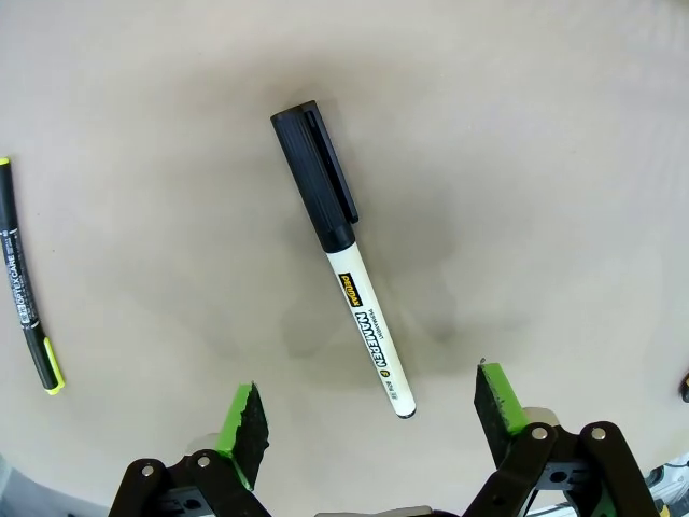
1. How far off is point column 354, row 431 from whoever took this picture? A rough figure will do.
Its depth is about 18 centimeters.
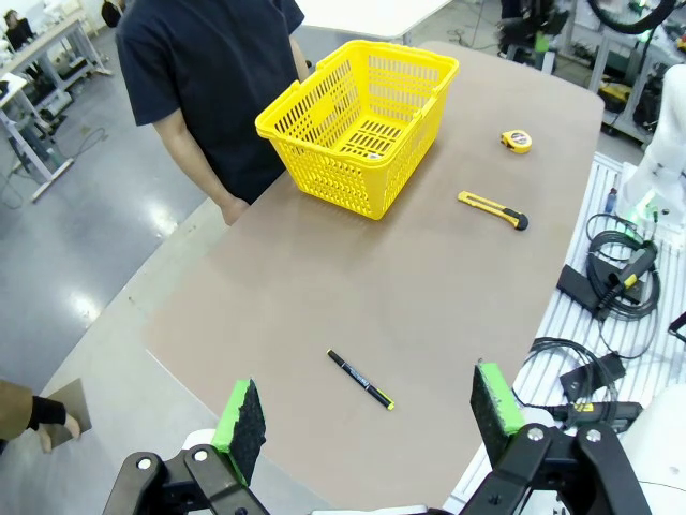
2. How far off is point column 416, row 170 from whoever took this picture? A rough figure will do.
Its depth is about 78 centimeters.
